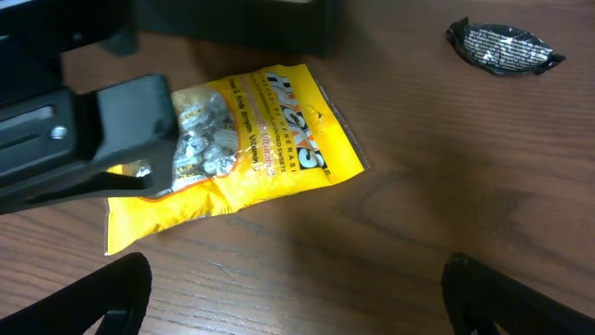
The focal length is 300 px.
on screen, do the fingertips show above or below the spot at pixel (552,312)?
above
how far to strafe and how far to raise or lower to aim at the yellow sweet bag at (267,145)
1.8 cm left and 0.5 cm up
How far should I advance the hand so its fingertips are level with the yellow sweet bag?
10.4 cm
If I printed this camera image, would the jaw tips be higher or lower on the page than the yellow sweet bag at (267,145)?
lower
